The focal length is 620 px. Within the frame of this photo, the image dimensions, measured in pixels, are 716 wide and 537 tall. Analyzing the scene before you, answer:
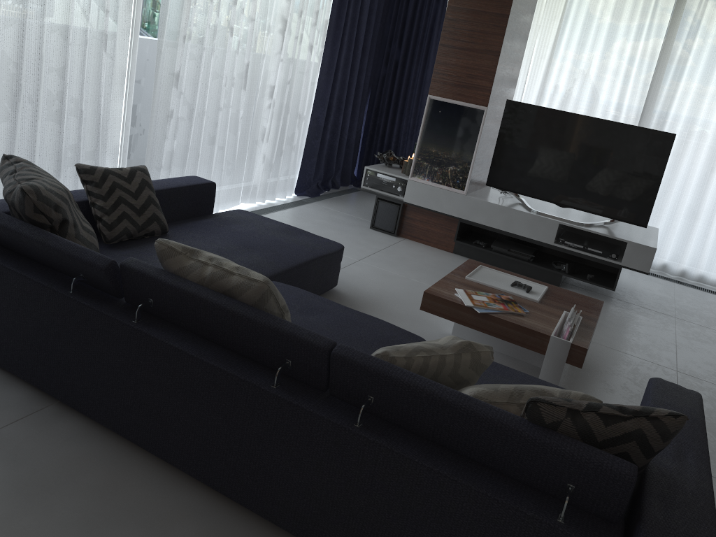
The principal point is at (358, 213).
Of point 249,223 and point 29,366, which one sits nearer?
point 29,366

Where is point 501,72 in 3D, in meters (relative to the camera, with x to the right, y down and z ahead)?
(1.13, -1.11, 4.85)

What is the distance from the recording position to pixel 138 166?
319 cm

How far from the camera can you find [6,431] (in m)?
2.05

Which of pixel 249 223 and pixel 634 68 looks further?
pixel 634 68

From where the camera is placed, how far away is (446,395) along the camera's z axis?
161 centimetres

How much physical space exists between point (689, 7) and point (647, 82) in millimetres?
696

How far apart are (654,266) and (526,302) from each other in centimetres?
314

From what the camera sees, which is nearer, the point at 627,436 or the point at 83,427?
the point at 627,436

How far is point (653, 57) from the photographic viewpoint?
18.2 feet

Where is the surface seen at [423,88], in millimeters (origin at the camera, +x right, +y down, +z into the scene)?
(685, -1310, 6474)

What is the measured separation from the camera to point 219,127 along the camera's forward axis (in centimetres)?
457

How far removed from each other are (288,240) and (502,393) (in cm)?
203

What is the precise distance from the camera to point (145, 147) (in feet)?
14.2

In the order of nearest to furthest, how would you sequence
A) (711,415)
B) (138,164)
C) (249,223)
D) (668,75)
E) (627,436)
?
(627,436) < (711,415) < (249,223) < (138,164) < (668,75)

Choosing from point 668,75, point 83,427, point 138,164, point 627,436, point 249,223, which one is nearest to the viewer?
point 627,436

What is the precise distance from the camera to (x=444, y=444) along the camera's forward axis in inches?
65.0

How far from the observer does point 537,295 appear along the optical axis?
3.34 meters

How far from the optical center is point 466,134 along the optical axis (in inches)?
191

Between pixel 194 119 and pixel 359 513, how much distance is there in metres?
3.22

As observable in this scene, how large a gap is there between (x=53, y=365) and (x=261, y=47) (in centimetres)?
321

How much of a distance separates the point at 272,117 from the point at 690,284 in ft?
13.1

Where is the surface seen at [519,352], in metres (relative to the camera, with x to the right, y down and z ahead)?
(0.87, 0.75, 3.32)
